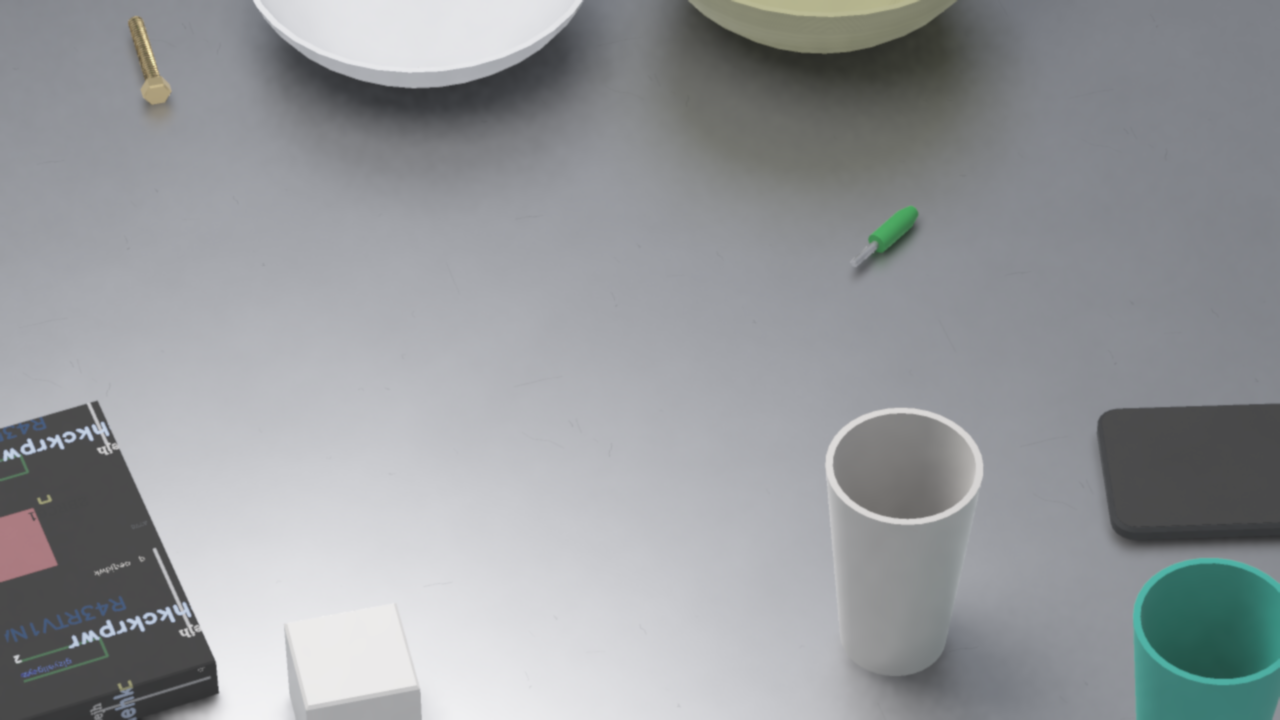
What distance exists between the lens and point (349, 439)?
216.0cm

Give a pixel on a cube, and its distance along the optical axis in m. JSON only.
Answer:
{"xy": [352, 667], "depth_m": 2.002}

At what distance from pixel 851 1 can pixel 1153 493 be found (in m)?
0.357

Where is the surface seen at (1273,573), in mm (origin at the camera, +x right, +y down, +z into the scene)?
(283, 95, 2106)

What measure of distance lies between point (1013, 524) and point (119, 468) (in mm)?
403

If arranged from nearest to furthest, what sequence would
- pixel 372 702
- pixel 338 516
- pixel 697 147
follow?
pixel 372 702, pixel 338 516, pixel 697 147

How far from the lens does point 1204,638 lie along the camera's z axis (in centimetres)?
200.0

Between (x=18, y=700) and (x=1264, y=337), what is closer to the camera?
(x=18, y=700)

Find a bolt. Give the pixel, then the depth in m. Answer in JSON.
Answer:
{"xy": [148, 64], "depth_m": 2.318}

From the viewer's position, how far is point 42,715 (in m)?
2.019

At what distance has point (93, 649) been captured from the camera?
6.703ft

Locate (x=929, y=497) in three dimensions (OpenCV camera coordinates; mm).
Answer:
(126, 60, 2048)

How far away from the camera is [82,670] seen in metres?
2.035

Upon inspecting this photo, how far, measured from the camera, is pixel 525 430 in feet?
7.101

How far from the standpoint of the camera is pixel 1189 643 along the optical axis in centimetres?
200.1

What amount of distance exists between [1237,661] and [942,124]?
0.403 meters

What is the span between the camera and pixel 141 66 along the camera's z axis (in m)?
2.322

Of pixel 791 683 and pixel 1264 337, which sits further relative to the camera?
pixel 1264 337

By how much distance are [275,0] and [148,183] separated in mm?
123
